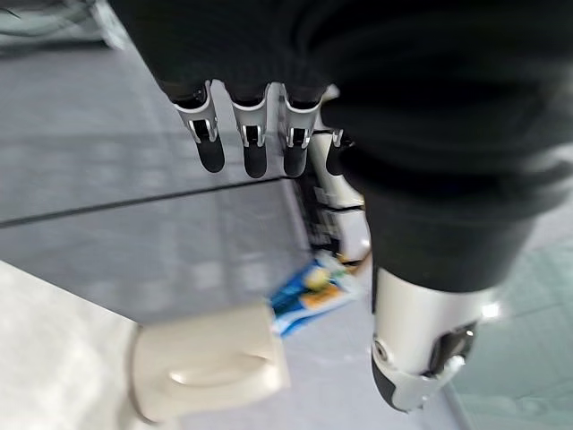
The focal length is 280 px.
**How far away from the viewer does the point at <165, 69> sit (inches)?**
3.2

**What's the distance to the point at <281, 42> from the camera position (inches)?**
2.1

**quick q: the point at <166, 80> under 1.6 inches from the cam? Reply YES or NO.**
NO

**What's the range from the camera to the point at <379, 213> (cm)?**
6.3

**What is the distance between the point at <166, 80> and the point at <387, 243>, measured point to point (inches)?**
3.2

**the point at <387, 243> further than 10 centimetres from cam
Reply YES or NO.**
NO

